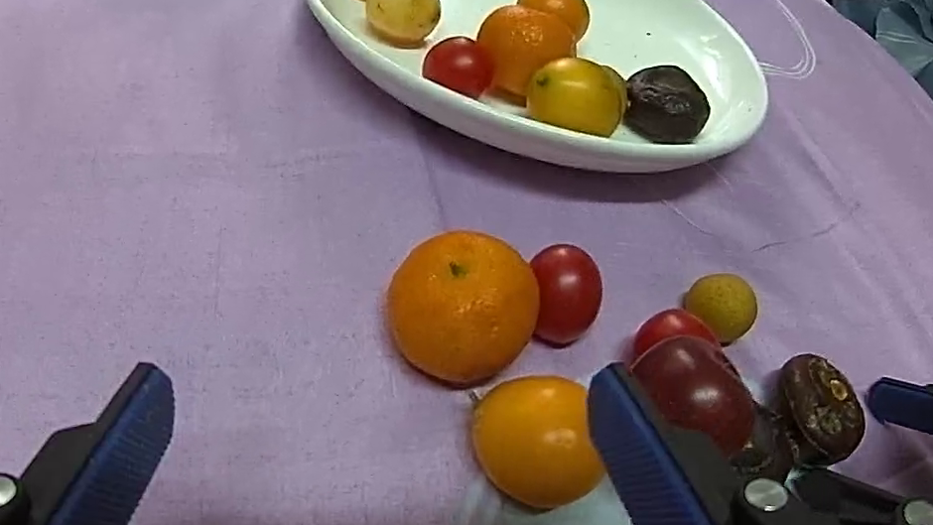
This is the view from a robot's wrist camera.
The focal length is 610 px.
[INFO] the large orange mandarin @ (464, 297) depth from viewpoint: 0.160 meters
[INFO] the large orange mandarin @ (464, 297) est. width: 0.042 meters
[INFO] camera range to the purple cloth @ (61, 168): 0.214 meters
